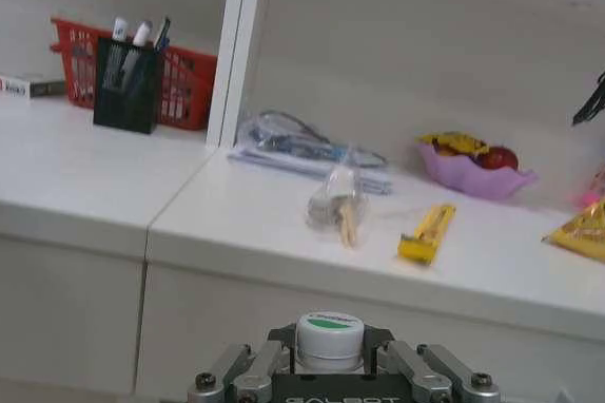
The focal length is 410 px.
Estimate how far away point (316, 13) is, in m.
0.74
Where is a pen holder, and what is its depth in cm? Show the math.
Pixel: (129, 69)
Edge pixels: (122, 127), (130, 44)
Apparent span = √((130 − 122)² + (127 − 44)²) = 83 px
True span ≈ 10.3 cm
Distance = focal length × true span / apparent span = 410 × 10.3 / 83 = 50.9 cm
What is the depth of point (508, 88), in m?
0.81
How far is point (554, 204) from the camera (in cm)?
83.2
